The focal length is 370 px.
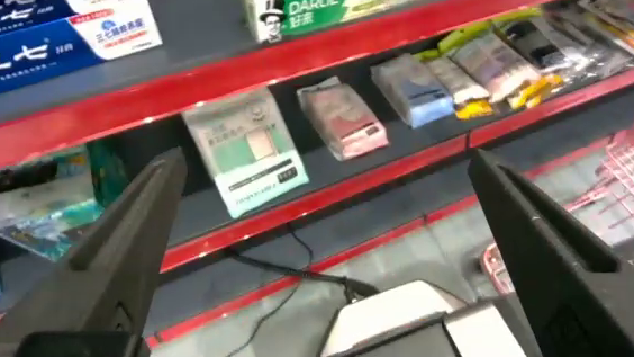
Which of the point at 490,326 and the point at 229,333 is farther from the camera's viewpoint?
the point at 229,333

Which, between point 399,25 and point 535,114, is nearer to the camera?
point 399,25

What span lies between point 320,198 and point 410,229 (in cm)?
55.0

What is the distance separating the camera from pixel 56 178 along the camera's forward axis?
1.706 ft

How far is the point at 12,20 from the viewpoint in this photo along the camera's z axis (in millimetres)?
315

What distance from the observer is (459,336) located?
298 mm

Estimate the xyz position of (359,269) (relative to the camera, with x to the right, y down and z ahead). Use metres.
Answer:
(0.139, 0.297, 1.200)

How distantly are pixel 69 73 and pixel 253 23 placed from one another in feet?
0.636

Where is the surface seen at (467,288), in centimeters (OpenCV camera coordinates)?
(49.3, 36.2, 122.0)

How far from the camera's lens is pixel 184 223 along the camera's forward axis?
2.291ft

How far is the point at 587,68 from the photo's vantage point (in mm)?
997

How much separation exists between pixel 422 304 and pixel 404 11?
0.750 meters

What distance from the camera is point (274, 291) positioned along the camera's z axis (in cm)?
104.1

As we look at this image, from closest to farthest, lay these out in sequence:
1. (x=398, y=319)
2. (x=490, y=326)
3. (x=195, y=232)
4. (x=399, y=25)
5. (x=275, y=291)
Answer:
(x=490, y=326) → (x=399, y=25) → (x=195, y=232) → (x=398, y=319) → (x=275, y=291)

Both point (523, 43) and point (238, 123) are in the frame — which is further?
point (523, 43)

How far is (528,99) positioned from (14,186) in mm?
1074

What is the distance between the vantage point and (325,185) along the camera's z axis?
76.5cm

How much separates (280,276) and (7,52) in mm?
830

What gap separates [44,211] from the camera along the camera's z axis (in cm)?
49.8

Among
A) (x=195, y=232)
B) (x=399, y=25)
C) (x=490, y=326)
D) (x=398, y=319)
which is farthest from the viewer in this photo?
(x=398, y=319)

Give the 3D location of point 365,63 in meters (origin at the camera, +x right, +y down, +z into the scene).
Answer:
(0.127, -0.293, 0.945)

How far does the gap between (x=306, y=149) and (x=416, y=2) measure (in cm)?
42.3

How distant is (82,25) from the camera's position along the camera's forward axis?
333 mm
